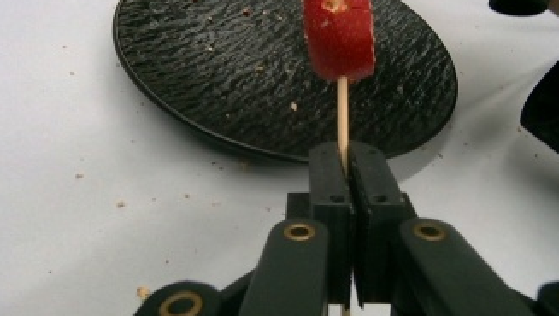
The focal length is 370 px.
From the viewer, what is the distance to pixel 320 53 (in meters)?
0.098

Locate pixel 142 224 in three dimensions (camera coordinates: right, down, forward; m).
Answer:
(-0.056, 0.028, 0.159)

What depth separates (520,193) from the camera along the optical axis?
0.204 meters

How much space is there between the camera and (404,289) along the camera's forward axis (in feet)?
0.233

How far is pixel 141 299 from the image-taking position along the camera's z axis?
0.140 m

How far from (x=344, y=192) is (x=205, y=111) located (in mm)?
112

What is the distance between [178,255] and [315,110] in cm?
10.2

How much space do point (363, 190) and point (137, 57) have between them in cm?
15.2

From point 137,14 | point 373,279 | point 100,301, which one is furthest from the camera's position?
point 137,14

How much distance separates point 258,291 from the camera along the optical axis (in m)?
0.057

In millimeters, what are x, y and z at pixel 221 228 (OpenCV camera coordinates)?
(-25, 30, 163)

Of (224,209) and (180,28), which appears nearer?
(224,209)

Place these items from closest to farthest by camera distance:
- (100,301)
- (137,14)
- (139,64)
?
(100,301)
(139,64)
(137,14)

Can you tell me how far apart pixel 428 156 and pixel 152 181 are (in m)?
0.149

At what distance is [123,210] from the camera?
0.161m

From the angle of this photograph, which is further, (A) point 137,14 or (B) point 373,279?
(A) point 137,14

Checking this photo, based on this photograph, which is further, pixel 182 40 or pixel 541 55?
pixel 541 55

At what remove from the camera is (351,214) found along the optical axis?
7.9 cm

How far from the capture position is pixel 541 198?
0.204 m

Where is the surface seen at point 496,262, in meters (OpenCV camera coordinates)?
(0.105, 0.051, 0.173)

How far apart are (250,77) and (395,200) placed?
0.152 m

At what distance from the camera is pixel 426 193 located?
19.3 centimetres

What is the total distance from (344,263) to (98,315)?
0.101 m
